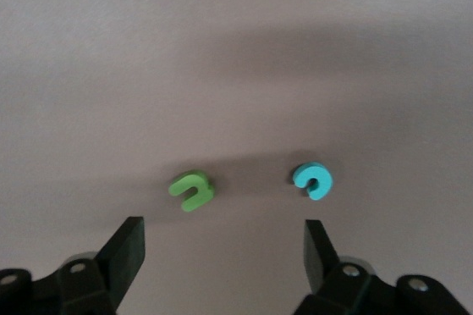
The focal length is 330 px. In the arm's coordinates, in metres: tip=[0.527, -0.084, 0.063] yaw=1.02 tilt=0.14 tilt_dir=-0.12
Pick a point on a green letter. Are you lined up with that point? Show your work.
Green letter: pixel (204, 194)
Going straight down, the gripper lands at: (224, 184)
Error right in the image ≈ -0.014 m
Error up in the image ≈ -0.003 m
Image right, in the arm's axes = (cos(yaw), sin(yaw)) = (cos(1.02), sin(1.02)) = (0.523, 0.852)
Image up, in the arm's axes = (-sin(yaw), cos(yaw)) = (-0.852, 0.523)
Move = error right × image right + error up × image up = -0.014 × (0.523, 0.852) + (-0.003) × (-0.852, 0.523) = (-0.005, -0.013) m
Target = tip + move = (0.527, -0.084) + (-0.005, -0.013) = (0.522, -0.097) m
Distance to move = √((-0.005)² + (-0.013)²) = 0.014 m
Lined up (within 0.02 m)? 0.014 < 0.02, so yes
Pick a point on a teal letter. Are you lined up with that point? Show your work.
Teal letter: pixel (314, 182)
Going straight down, the gripper lands at: (224, 184)
Error right in the image ≈ 0.063 m
Error up in the image ≈ -0.001 m
Image right, in the arm's axes = (cos(yaw), sin(yaw)) = (cos(1.02), sin(1.02)) = (0.523, 0.852)
Image up, in the arm's axes = (-sin(yaw), cos(yaw)) = (-0.852, 0.523)
Move = error right × image right + error up × image up = 0.063 × (0.523, 0.852) + (-0.001) × (-0.852, 0.523) = (0.034, 0.053) m
Target = tip + move = (0.527, -0.084) + (0.034, 0.053) = (0.561, -0.031) m
Distance to move = √(0.034² + 0.053²) = 0.063 m
Lined up (within 0.02 m)? 0.063 ≥ 0.02, so no
